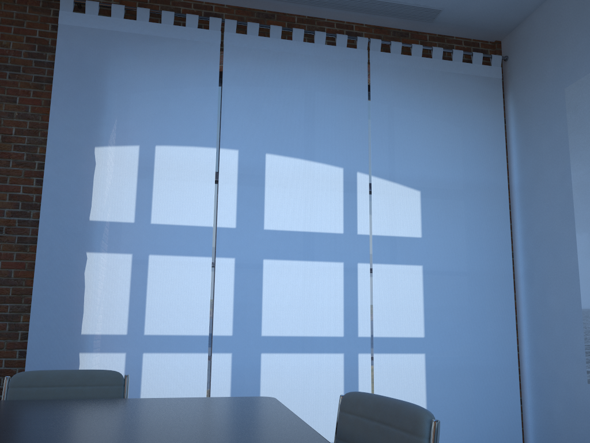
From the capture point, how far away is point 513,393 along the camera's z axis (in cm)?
448

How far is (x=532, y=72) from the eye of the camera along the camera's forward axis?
4638mm

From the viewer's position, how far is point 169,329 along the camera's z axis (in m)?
3.96

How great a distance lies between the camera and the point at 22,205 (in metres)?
3.95

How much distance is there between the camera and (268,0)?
4.54 meters

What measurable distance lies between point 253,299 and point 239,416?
2240mm

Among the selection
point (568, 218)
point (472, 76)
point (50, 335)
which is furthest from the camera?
point (472, 76)

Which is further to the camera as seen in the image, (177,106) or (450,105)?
(450,105)

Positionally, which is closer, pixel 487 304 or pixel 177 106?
pixel 177 106

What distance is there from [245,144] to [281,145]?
31cm

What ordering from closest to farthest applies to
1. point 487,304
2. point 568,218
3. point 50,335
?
point 50,335 < point 568,218 < point 487,304

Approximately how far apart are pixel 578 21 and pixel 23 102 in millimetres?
4490

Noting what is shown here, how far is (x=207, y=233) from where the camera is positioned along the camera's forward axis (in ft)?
13.6

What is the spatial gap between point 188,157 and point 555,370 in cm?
348

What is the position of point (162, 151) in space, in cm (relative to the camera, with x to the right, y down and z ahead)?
(-108, -73, 417)

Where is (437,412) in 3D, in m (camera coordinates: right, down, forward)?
(1.20, 1.43, 4.31)

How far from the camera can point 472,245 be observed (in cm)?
462

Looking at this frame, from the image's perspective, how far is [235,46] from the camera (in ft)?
14.6

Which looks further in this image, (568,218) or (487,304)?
(487,304)

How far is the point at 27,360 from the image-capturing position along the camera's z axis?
3725 mm

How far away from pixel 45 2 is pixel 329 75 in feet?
8.05

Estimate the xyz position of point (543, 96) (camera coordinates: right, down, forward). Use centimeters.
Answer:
(217, -128, 448)

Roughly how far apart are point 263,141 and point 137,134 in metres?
1.03
